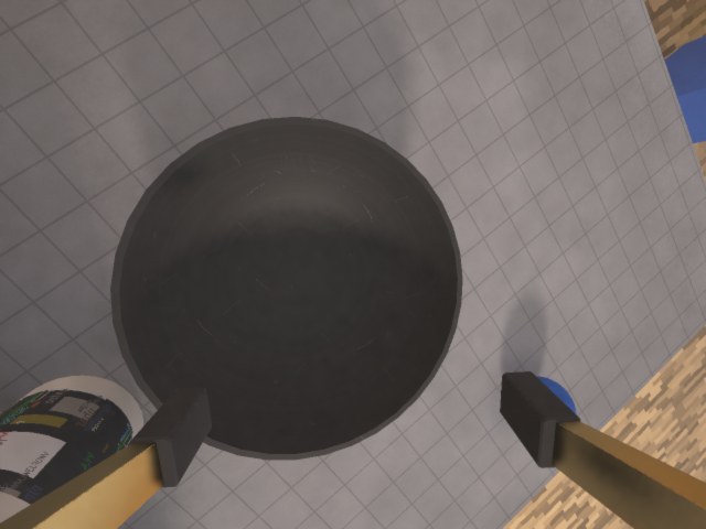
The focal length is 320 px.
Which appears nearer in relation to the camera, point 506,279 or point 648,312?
point 506,279

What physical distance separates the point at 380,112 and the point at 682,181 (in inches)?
11.16

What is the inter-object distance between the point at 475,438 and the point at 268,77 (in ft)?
0.961

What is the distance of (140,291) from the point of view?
13.9 cm

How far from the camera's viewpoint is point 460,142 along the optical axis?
224 mm

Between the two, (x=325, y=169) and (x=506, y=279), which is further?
(x=506, y=279)

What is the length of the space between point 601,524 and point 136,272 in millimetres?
2023

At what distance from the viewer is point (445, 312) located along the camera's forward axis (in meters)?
0.171

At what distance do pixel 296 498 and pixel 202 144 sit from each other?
228 mm

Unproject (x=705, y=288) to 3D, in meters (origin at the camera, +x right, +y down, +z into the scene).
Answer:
(0.335, 0.023, 0.308)

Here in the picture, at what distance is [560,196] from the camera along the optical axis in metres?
0.251

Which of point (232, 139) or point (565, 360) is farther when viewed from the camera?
point (565, 360)

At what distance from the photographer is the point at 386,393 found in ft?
0.576

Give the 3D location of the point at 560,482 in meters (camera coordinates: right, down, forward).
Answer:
(0.827, 0.867, 1.289)

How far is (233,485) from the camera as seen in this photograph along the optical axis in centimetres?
20.8

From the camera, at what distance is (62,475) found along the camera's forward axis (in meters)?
0.124

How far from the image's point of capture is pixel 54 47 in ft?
0.524
